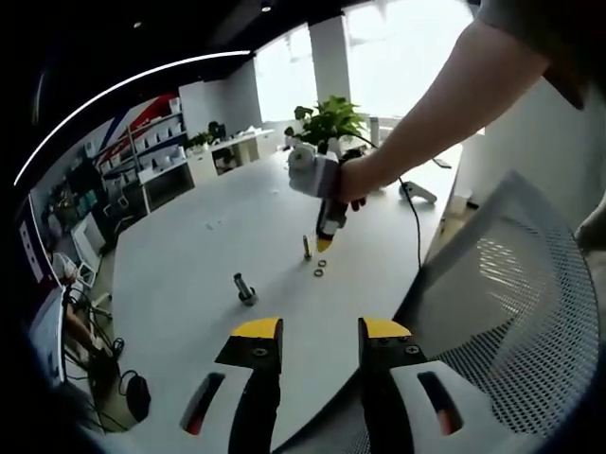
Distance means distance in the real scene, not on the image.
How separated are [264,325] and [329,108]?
3.461 feet

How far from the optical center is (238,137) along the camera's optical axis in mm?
3065

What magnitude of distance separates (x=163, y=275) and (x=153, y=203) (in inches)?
159.05

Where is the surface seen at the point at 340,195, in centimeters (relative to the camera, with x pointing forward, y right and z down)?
(30.0, 3.5, -5.4)

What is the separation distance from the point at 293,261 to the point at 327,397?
0.28 metres

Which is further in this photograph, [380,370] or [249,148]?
[249,148]

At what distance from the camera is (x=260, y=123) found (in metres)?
4.05

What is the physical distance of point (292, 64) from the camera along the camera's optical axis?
2722 mm

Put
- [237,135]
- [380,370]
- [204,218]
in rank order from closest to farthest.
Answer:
[380,370]
[204,218]
[237,135]

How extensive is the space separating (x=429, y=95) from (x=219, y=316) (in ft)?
1.54

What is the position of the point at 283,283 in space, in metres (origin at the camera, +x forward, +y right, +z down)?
(0.376, -0.065, 0.101)

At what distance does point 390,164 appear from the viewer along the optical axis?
23.7cm

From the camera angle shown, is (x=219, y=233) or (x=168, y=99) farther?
(x=168, y=99)

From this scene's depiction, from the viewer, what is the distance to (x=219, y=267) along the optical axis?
432 millimetres

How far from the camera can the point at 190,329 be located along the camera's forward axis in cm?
29.1

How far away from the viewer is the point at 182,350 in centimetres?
25.2

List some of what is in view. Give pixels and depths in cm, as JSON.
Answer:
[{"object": "washers", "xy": [319, 272], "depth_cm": 38.9}, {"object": "stud", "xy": [307, 248], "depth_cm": 41.2}, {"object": "potted plant", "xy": [327, 118], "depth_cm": 87.3}]

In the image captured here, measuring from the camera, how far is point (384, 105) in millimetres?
2112
